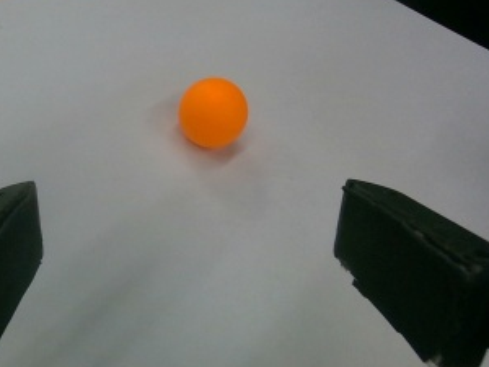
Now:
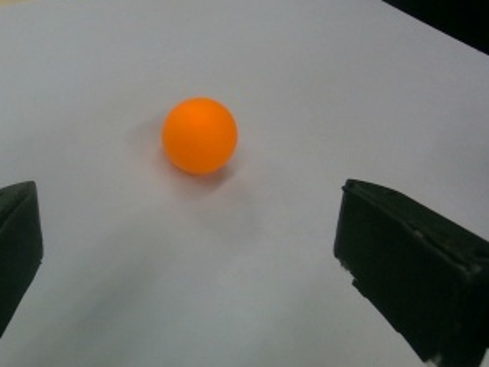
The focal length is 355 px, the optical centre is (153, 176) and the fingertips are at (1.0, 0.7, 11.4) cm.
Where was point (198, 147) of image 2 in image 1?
[212, 122]
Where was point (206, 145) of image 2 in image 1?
[219, 120]
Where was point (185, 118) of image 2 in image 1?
[200, 96]
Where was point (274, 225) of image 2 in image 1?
[281, 197]
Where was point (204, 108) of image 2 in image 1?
[218, 87]
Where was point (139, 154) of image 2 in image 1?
[155, 131]
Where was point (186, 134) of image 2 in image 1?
[202, 111]
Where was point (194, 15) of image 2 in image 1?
[204, 6]
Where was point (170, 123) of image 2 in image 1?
[186, 101]
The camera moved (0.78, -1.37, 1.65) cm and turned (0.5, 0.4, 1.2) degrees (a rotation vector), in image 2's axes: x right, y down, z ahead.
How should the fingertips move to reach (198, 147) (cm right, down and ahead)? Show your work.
Same point in image 1: (212, 122)
Lens distortion: small
Without the rotation = (212, 122) rotated by (-0.5, -0.4, -1.2) degrees = (208, 124)
Shift in y = 124 - 147 = -23 px
Pixels from centre = 124 - 176 = -52 px
Depth = (focal length · move down - pixels from centre · move ahead) / shift = (355 · (-1.37) - (-52) · 1.65) / (-23) = (-486.35 - (-85.8)) / (-23) = -400.55 / (-23) = 17.4 cm
Right of the camera = (x - centre x) · depth / focal length = (198 - 153) · 17.4 / 355 = 2.2 cm
Down from the camera = (y - centre y) · depth / focal length = (147 - 176) · 17.4 / 355 = -1.4 cm
Offset = (right, down, depth) - fingertips = (2.2, -1.4, 17.4) - (1.0, 0.7, 11.4) = (1.2, -2.1, 6.0) cm
Between the fingers? no
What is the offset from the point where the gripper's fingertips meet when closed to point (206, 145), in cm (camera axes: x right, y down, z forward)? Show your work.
Same point in image 1: (219, 120)
Lens distortion: small
Without the rotation = (219, 120) rotated by (-0.5, -0.4, -1.2) degrees = (215, 122)
Shift in y = 122 - 145 = -23 px
Pixels from centre = 122 - 176 = -54 px
Depth = (focal length · move down - pixels from centre · move ahead) / shift = (355 · (-1.37) - (-54) · 1.65) / (-23) = (-486.35 - (-89.1)) / (-23) = -397.25 / (-23) = 17.3 cm
Right of the camera = (x - centre x) · depth / focal length = (206 - 153) · 17.3 / 355 = 2.6 cm
Down from the camera = (y - centre y) · depth / focal length = (145 - 176) · 17.3 / 355 = -1.5 cm
Offset = (right, down, depth) - fingertips = (2.6, -1.5, 17.3) - (1.0, 0.7, 11.4) = (1.6, -2.2, 5.9) cm
Between the fingers? no
